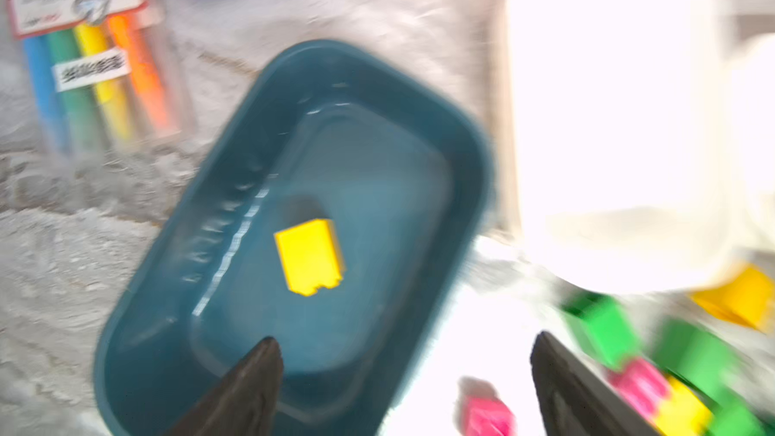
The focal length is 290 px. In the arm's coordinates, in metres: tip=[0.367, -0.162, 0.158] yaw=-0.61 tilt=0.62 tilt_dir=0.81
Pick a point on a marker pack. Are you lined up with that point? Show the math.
Marker pack: pixel (89, 61)
Where the gripper would land if lowered straight down: (383, 281)
Gap right in the image ≈ -0.218 m
Gap up in the image ≈ 0.155 m
Image right, in the arm's axes = (cos(yaw), sin(yaw)) = (cos(-0.61), sin(-0.61)) = (0.820, -0.573)
Image up, in the arm's axes = (-sin(yaw), cos(yaw)) = (0.573, 0.820)
Move = gap right × image right + gap up × image up = -0.218 × (0.820, -0.573) + 0.155 × (0.573, 0.820) = (-0.090, 0.252) m
Target = tip + move = (0.367, -0.162) + (-0.090, 0.252) = (0.277, 0.090) m
Distance to move = √((-0.090)² + 0.252²) = 0.268 m
Lined up (within 0.02 m)? 0.268 ≥ 0.02, so no
